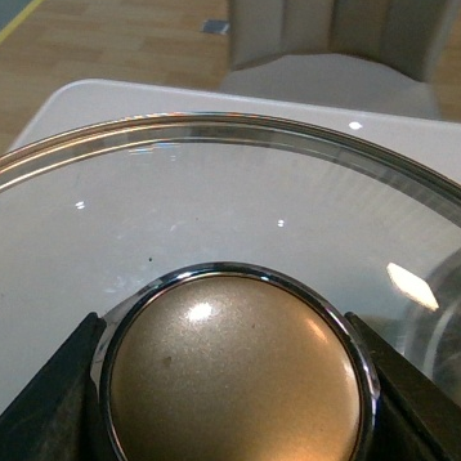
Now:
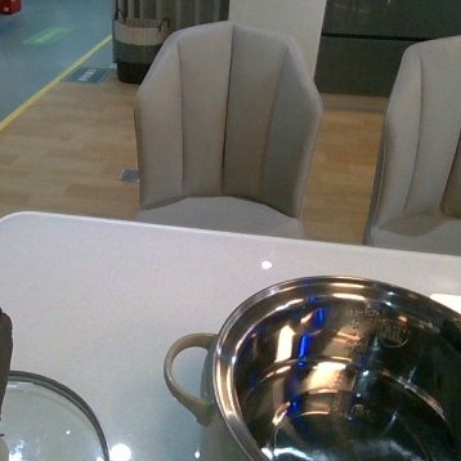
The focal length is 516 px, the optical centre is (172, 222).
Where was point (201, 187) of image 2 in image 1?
[304, 42]
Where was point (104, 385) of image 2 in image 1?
hidden
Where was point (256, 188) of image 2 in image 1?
[375, 44]
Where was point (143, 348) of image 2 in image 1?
hidden
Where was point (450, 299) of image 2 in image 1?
out of view
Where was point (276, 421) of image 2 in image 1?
out of view
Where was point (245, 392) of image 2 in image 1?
hidden
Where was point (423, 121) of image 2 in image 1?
out of view
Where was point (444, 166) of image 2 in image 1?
out of view
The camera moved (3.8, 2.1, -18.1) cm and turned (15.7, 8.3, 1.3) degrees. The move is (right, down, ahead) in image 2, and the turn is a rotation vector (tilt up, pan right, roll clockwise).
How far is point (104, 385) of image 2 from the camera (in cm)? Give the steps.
Same point in image 1: hidden, so can't triangulate
Depth by eye ≈ 54.5 cm
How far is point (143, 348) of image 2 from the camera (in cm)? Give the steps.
Same point in image 1: hidden, so can't triangulate
Depth by eye ≈ 59.5 cm
